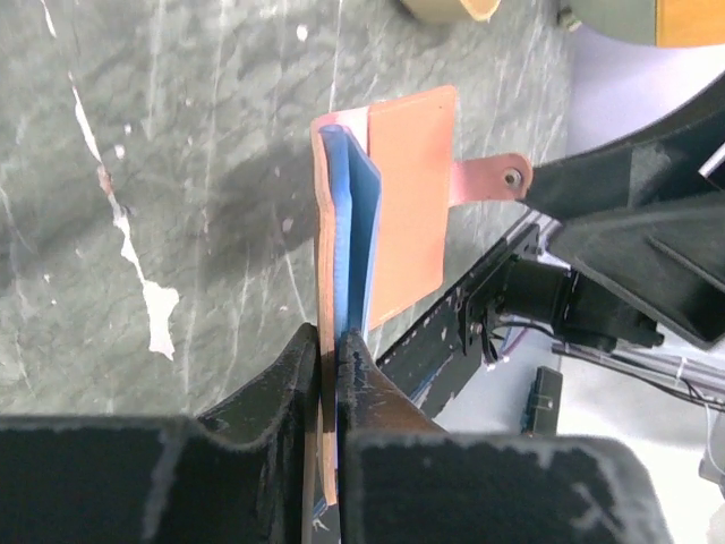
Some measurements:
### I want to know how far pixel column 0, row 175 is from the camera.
15.1 centimetres

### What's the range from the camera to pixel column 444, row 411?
49.0 centimetres

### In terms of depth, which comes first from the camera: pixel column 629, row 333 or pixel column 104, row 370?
Pixel column 104, row 370

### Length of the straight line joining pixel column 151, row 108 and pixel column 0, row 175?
5.8 centimetres

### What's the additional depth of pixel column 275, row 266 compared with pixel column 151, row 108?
7.3 centimetres

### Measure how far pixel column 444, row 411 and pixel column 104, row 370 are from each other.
36.5 centimetres

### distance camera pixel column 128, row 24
17.3 centimetres

